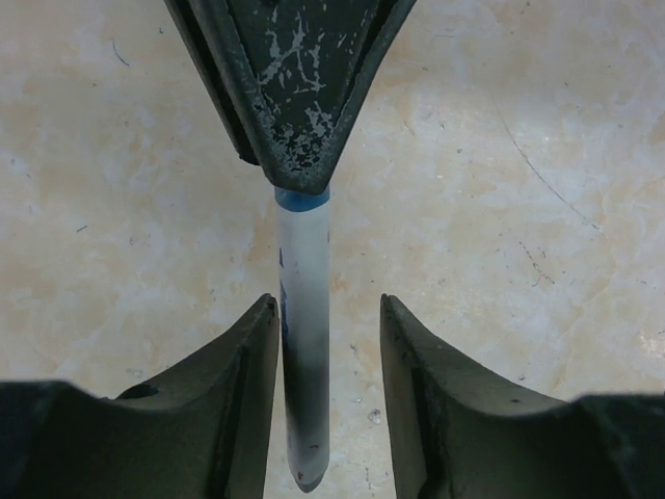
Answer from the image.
1. Which one's nearer, pixel 434,344 or pixel 636,143? Tell me briefly.
Pixel 434,344, it seems.
2. Relative to the camera, is pixel 271,191 farther off than pixel 293,368?
Yes
3. Measure the straight-line distance from pixel 293,368 to pixel 434,344. Tell me briefly.
Approximately 1.4 in.
4. Compute the norm of the vector from pixel 561,276 to pixel 636,143. Tell me briefly.
Around 3.4 in.
5. What distance is there between pixel 271,191 and pixel 3,349? Tell me briefly.
I get 7.4 in.
6. Camera distance of pixel 561,276? Tell me briefly.
The depth is 10.3 in.
7. Estimate the distance between the camera and pixel 115,155. Tell me briefly.
Approximately 10.2 in.
8. Is pixel 3,349 out past 4.6 in from the camera?
Yes
